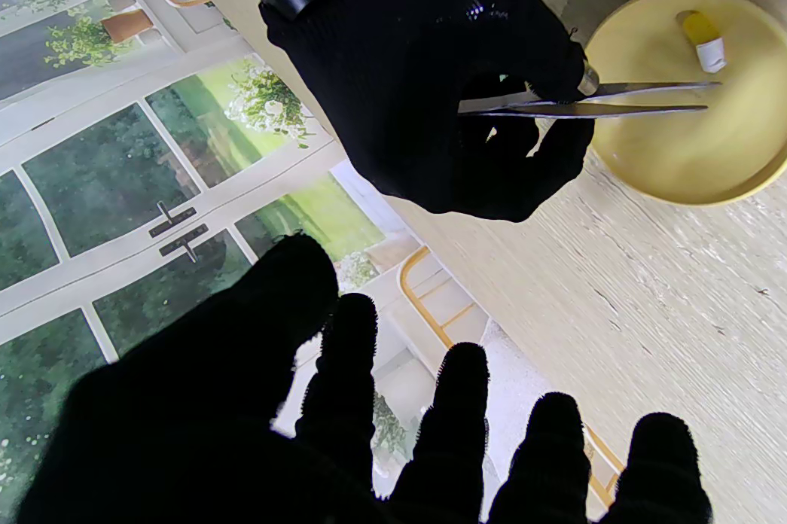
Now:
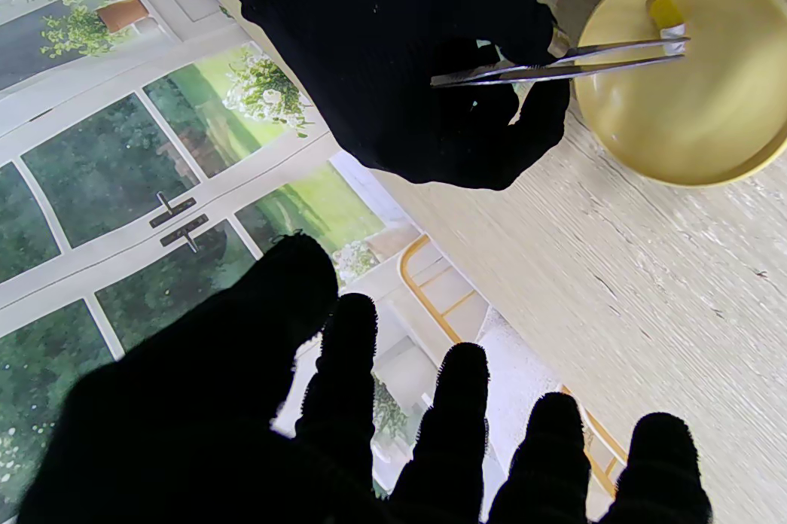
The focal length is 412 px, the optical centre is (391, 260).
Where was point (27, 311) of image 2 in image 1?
[24, 320]
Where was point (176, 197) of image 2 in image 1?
[176, 207]
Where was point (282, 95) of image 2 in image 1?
[284, 106]
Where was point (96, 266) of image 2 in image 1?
[95, 276]
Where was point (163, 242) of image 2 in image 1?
[162, 252]
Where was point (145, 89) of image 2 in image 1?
[148, 99]
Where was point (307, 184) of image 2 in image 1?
[307, 194]
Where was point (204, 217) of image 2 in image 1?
[204, 227]
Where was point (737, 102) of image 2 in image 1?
[737, 122]
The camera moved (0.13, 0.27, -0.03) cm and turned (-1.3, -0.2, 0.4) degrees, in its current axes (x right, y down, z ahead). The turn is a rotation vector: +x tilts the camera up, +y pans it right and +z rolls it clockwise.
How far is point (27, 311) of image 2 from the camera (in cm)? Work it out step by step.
Same point in image 1: (24, 320)
Lens distortion: small
Without the rotation = (24, 320) rotated by (1.3, 0.2, -0.4) degrees = (28, 313)
Shift in y = 313 - 311 = 2 px, too small to triangulate
Depth by eye ≈ 61.0 cm
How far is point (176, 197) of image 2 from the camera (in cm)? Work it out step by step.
Same point in image 1: (176, 207)
Lens distortion: small
Without the rotation = (176, 207) rotated by (1.3, 0.2, -0.4) degrees = (177, 199)
Shift in y = 199 - 197 = 2 px, too small to triangulate
Depth by eye ≈ 67.3 cm
